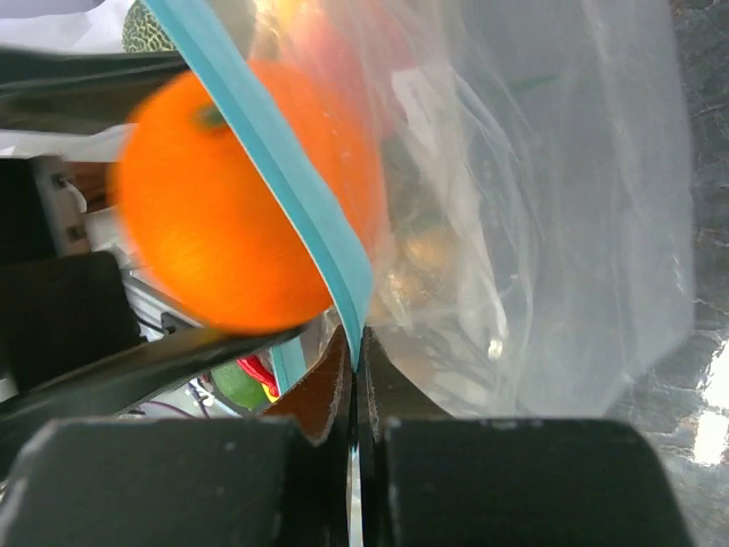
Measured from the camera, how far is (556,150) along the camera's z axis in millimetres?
301

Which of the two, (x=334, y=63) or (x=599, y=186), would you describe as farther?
(x=334, y=63)

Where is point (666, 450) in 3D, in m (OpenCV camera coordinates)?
(0.207, 0.119, 0.299)

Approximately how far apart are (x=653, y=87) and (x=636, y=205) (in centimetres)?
7.0

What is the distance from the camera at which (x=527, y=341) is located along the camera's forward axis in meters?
0.333

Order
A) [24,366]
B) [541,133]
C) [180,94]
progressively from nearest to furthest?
[180,94] → [24,366] → [541,133]

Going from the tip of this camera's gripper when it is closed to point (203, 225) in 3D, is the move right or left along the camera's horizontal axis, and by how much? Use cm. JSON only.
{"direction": "left", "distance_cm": 3.9}

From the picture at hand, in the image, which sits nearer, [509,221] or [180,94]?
[180,94]

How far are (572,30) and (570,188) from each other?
0.327ft

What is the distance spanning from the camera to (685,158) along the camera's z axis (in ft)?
0.849

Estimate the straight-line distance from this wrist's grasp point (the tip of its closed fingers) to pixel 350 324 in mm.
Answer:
22

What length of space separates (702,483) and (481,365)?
15.8 centimetres

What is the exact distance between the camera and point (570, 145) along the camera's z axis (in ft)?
0.973

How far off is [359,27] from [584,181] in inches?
7.63

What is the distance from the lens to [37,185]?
165 mm

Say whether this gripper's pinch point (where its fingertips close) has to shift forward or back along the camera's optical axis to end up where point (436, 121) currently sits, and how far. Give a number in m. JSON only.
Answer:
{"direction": "forward", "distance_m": 0.172}

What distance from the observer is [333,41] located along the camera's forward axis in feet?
1.068

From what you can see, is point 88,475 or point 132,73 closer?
point 88,475

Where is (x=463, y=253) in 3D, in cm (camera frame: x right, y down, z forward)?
(7.5, -1.6, 33.2)

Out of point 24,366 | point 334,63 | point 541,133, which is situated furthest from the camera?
point 334,63

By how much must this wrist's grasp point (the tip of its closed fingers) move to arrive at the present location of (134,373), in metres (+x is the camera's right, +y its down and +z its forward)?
(-0.063, 0.007, -0.024)

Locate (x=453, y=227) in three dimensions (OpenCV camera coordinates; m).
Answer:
(0.068, -0.035, 0.329)

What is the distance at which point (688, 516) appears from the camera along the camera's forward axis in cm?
29.9

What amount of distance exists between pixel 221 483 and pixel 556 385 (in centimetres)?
34.6

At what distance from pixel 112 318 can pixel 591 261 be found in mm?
288

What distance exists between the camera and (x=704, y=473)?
28.8 cm

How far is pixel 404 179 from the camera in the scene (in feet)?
1.078
